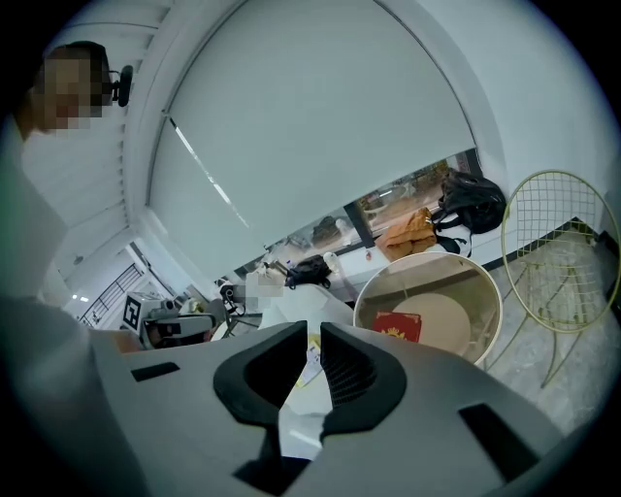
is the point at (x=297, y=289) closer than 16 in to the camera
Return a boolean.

false

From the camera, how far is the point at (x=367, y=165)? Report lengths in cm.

It's about 74.5 cm away.

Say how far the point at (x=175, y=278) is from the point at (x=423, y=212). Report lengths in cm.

It comes to 389.6 cm.

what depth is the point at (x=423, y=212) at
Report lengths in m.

Around 0.773 m.

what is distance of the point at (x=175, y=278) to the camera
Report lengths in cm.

About 233.3 cm from the camera.

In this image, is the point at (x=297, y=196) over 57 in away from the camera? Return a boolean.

false

